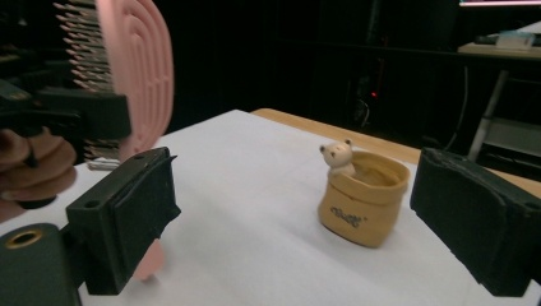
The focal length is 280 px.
How far does pixel (392, 106) sit from the tan pot at (364, 204)?
1: 1163 millimetres 2: 1819 millimetres
Answer:
2
please estimate depth for the tan pot at (364, 204)
1: 263 millimetres 2: 130 millimetres
Answer:
1
depth from camera for pixel (392, 106)
1: 1882 millimetres 2: 3187 millimetres
Answer:
1
Guess how far pixel (35, 185) is from the lens.
1: 187 millimetres 2: 86 millimetres 3: 39 millimetres 4: 407 millimetres
Answer:
1
What's the range from the camera to pixel (125, 59)?
1: 133 millimetres 2: 75 millimetres
Answer:
1
Checking: how far is pixel (133, 214) from my camera right now?
1: 139 millimetres 2: 281 millimetres 3: 68 millimetres 4: 34 millimetres
Answer:
3
Give me the range from the camera to pixel (185, 251).
1: 576 millimetres 2: 1160 millimetres 3: 286 millimetres 4: 142 millimetres
Answer:
3
